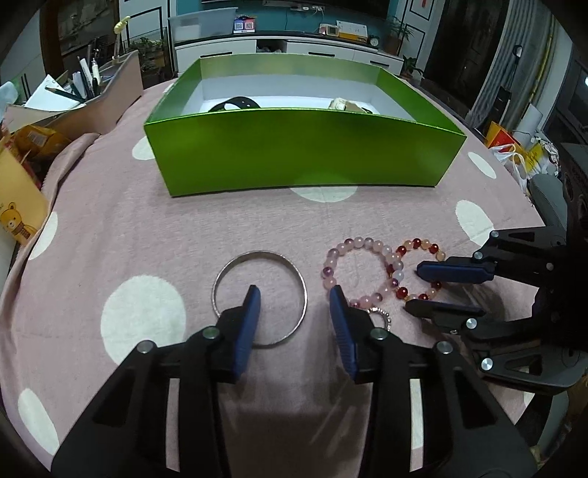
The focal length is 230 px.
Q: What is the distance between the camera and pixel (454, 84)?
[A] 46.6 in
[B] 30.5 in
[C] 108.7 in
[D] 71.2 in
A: D
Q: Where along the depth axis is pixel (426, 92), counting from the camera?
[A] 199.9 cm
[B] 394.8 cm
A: A
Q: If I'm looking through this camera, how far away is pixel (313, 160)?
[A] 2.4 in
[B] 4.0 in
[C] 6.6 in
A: C
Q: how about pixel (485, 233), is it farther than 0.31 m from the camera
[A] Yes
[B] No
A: B
